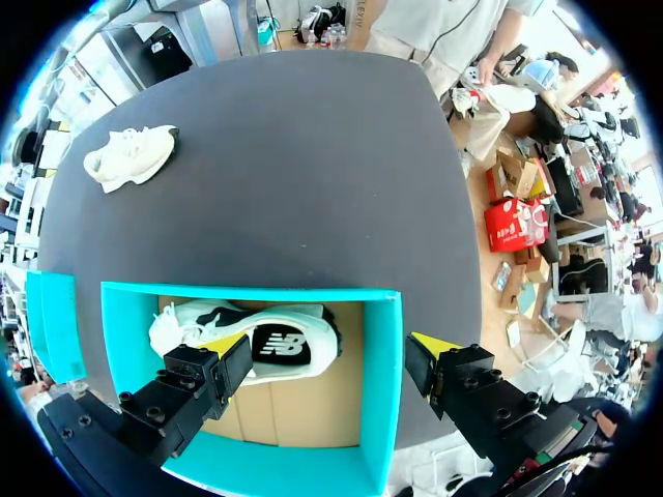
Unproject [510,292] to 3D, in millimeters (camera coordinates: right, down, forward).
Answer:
(1186, 258, 1063)

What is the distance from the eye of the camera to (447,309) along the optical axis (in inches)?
13.13

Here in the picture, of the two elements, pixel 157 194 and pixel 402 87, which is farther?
pixel 402 87

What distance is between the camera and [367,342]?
11.80 inches

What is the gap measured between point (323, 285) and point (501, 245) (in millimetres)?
1286

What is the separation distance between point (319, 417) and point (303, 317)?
209 millimetres

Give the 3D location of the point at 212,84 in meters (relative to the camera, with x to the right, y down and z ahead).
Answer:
(-0.305, -0.441, 0.382)

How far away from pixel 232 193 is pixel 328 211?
169mm

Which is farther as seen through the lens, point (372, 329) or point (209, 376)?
point (372, 329)

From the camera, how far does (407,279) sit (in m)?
0.34

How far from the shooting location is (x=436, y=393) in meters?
0.07

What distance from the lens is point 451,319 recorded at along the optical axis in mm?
331

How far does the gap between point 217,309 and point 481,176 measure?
1694mm

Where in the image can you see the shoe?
[130, 155]

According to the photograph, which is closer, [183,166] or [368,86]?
[183,166]

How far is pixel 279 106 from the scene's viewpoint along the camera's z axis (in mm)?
375

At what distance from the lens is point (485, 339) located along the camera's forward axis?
3.546ft

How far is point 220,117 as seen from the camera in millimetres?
364
